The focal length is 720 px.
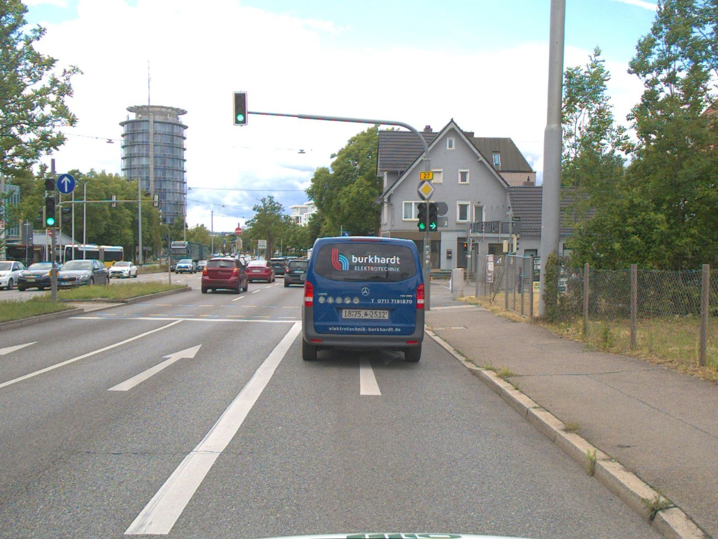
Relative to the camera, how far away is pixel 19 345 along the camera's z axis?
42.8 feet

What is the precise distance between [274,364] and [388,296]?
79.1 inches

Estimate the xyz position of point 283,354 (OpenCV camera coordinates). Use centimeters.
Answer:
(-124, 134, 1199)

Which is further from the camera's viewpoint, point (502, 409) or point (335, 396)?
point (335, 396)

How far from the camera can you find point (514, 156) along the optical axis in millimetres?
76161

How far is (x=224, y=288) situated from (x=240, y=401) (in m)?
23.7

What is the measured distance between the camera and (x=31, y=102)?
15.9 metres

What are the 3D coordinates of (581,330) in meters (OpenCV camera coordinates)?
(4.25, 1.12, 13.80)

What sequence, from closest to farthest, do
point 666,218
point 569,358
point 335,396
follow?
1. point 335,396
2. point 569,358
3. point 666,218

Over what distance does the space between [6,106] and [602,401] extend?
15.8 meters

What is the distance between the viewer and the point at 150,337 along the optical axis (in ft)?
47.5

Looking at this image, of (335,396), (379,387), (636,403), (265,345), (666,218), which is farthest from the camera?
(666,218)

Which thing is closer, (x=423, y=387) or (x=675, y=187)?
(x=423, y=387)

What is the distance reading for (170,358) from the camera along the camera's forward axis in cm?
1156

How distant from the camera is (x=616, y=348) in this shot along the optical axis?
38.0ft

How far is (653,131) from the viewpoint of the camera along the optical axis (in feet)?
51.2

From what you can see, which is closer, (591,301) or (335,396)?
(335,396)

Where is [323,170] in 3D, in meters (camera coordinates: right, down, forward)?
(-3.70, -9.79, 75.61)

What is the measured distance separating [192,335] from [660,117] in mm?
11833

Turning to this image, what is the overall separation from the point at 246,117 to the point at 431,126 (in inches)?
1745

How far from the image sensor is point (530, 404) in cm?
754

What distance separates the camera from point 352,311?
10214mm

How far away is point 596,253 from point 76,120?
11.9 metres
